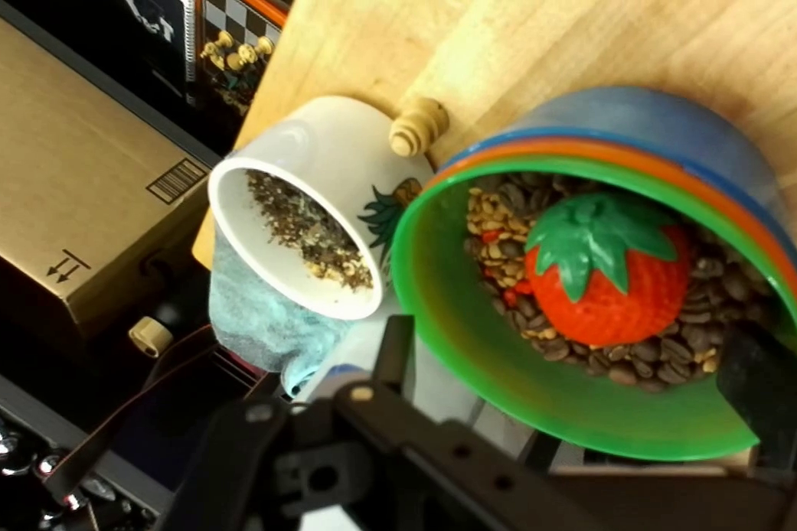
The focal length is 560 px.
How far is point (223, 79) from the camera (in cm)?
110.8
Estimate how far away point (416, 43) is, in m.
0.197
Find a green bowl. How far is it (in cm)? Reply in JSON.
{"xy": [678, 425], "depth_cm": 18.4}
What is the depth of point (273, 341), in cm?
38.4
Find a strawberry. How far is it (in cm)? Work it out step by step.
Position in the image: (607, 268)
Endpoints: (607, 193), (607, 345)
Apparent size = 345 − 193 = 152 px
Real size ≈ 4.3 cm
Distance from the camera = focal length × real size ÷ apparent size = 560 × 4.3 ÷ 152 = 15.8 cm
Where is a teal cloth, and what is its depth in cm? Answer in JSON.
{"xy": [280, 335], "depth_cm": 37.4}
